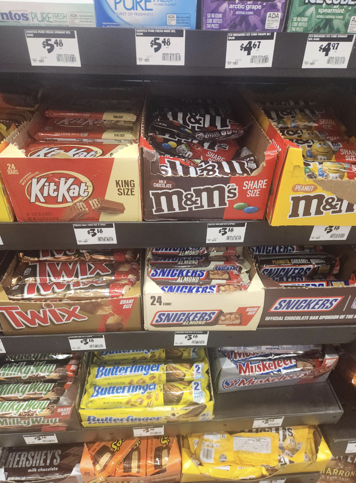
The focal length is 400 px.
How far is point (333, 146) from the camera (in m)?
0.731
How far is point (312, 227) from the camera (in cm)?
69.0
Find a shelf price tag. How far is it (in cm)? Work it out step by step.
Pixel: (53, 48)
Opposite edges: (26, 41), (78, 53)
Span in the image = √((78 − 26)² + (53 − 41)²) = 53 px
Physical span ≈ 7.5 cm
Depth = focal length × physical span / span in the image = 400 × 7.5 / 53 = 56.6 cm
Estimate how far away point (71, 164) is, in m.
0.614
